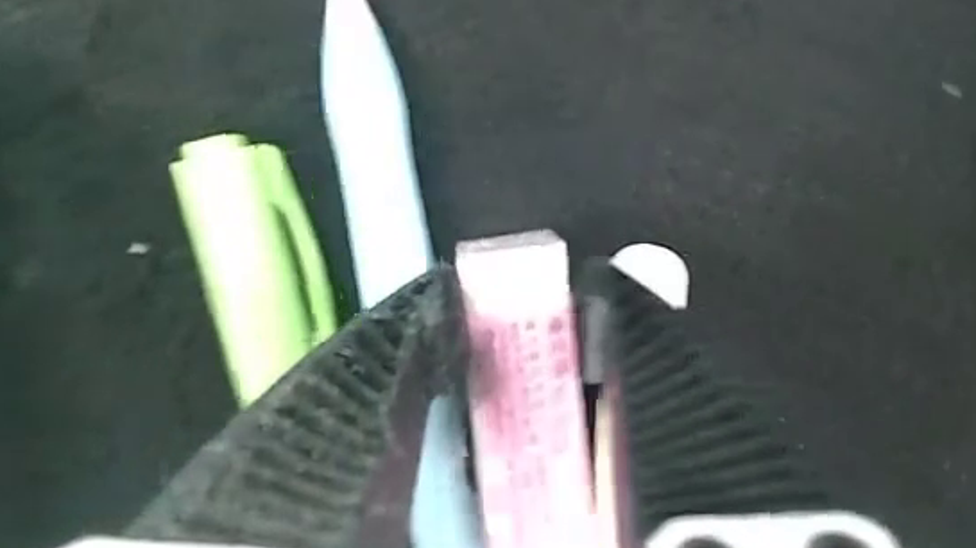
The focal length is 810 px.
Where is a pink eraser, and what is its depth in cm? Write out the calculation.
Position in the image: (522, 430)
Endpoints: (473, 436), (583, 426)
Span in the image = √((583 − 473)² + (436 − 426)²) = 110 px
True span ≈ 1.7 cm
Distance from the camera = focal length × true span ÷ span in the image = 810 × 1.7 ÷ 110 = 12.5 cm
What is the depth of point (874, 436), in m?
0.14
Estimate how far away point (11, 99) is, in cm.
12.8
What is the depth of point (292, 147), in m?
0.13
